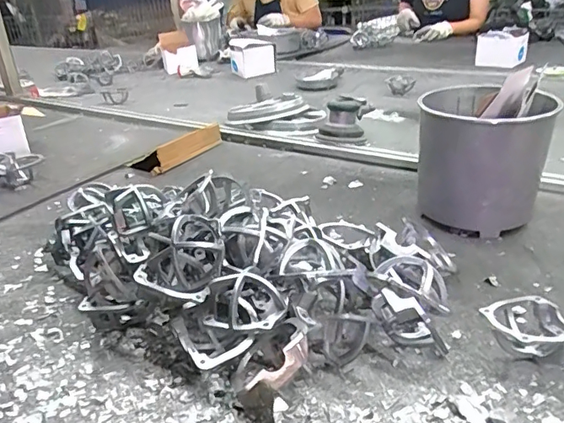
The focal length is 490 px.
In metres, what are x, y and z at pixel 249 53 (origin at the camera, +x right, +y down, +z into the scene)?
(-0.120, -0.574, 1.789)

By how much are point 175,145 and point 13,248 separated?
0.392m

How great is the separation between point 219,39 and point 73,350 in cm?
191.4

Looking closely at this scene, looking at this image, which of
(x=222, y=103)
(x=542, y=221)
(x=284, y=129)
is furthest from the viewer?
(x=222, y=103)

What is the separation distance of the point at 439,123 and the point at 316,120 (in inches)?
20.38

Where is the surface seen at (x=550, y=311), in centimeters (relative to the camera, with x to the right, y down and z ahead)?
(27.7, 10.3, 52.7)

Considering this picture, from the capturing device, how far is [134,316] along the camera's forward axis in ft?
1.883

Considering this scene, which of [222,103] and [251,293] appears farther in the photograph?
[222,103]

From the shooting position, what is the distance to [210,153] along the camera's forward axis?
1100 millimetres

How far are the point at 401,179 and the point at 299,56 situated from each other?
141.1cm

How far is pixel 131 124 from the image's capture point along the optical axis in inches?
50.25

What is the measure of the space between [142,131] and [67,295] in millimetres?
700

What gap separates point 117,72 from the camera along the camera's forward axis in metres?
1.999

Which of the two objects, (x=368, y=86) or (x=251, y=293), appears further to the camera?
(x=368, y=86)

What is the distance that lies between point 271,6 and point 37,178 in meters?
2.081

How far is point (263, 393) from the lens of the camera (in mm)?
437

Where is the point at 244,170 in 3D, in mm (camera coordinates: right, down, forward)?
(-77, -85, 1017)

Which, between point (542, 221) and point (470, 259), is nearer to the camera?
point (470, 259)

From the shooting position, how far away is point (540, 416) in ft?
1.461

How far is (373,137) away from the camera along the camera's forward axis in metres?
1.122

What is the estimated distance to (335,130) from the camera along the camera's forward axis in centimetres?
109.4

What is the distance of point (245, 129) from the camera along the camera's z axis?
3.886ft

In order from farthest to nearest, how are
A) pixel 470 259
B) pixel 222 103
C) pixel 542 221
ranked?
pixel 222 103 → pixel 542 221 → pixel 470 259
